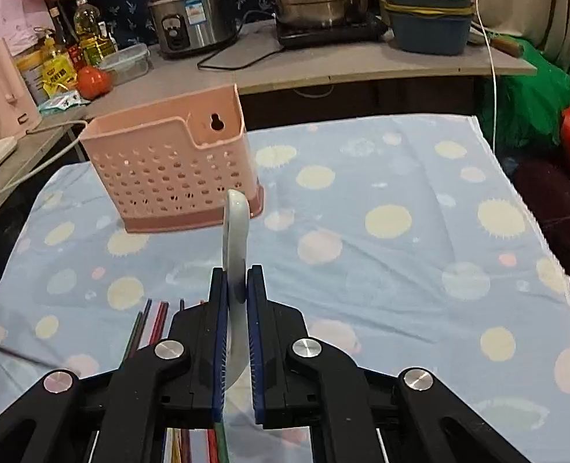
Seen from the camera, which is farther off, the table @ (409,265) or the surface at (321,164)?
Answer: the surface at (321,164)
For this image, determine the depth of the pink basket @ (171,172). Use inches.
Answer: 14.7 inches
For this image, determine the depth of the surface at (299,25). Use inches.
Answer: 31.3 inches
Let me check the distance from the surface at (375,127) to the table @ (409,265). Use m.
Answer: 0.277 metres
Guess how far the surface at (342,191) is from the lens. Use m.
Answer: 0.434 metres
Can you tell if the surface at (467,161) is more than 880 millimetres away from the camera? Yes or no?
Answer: no
